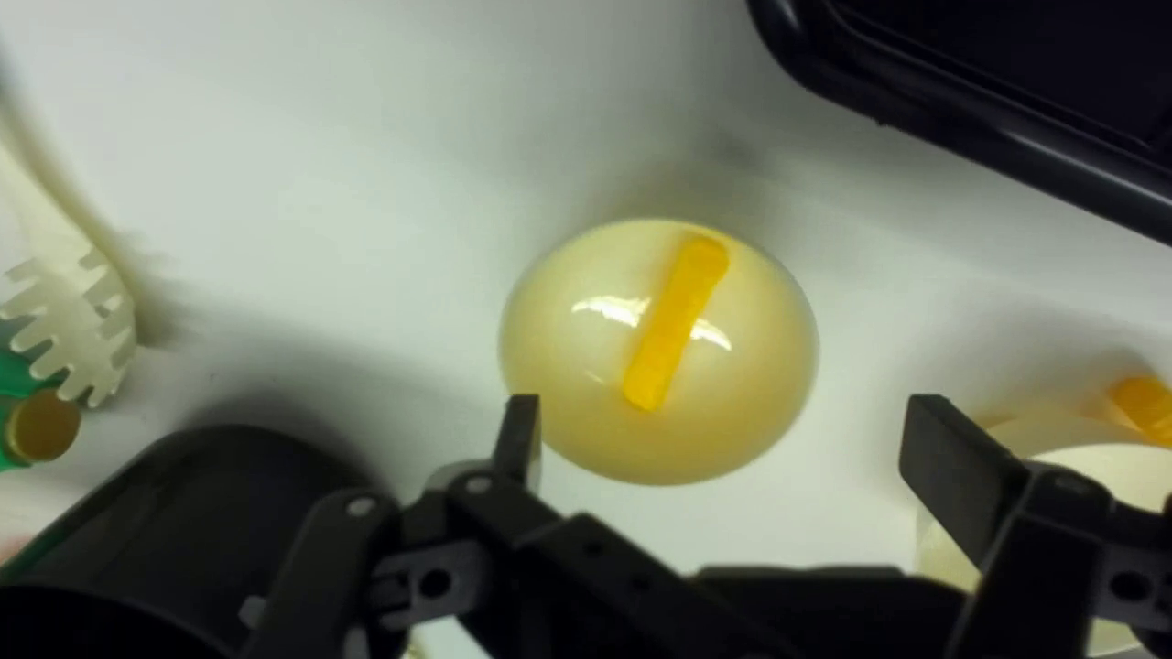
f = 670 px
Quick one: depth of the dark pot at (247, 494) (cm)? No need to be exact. 22 centimeters.
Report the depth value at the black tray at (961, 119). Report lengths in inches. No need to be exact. 6 inches.
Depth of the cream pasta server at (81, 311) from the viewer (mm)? 219 millimeters.
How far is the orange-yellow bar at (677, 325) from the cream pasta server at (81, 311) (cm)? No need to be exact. 19 centimeters.
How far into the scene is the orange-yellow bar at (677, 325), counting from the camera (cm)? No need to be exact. 19 centimeters.
